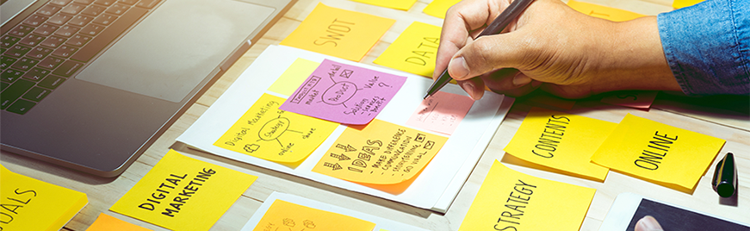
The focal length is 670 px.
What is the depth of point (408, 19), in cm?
56.6
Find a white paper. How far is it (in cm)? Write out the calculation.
Position in the image: (396, 113)
Edge pixels: (210, 108), (484, 149)
Span in pixels = √((484 - 210)² + (149 - 108)²) = 277 px
Physical span ≈ 18.7 cm
Distance = focal length × physical span / span in pixels = 670 × 18.7 / 277 = 45.2 cm
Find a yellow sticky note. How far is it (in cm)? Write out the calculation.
Position in the image: (659, 152)
Edge pixels: (602, 145), (712, 159)
Span in pixels = √((712 - 602)² + (159 - 145)²) = 111 px
Physical span ≈ 6.6 cm
Distance = focal length × physical span / span in pixels = 670 × 6.6 / 111 = 39.8 cm
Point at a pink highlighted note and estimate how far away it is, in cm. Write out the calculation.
Position in the image: (344, 93)
Edge pixels: (279, 107), (400, 87)
Span in pixels = √((400 - 279)² + (107 - 87)²) = 123 px
Physical span ≈ 8.9 cm
Distance = focal length × physical span / span in pixels = 670 × 8.9 / 123 = 48.5 cm
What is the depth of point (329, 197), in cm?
40.2
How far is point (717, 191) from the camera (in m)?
0.370
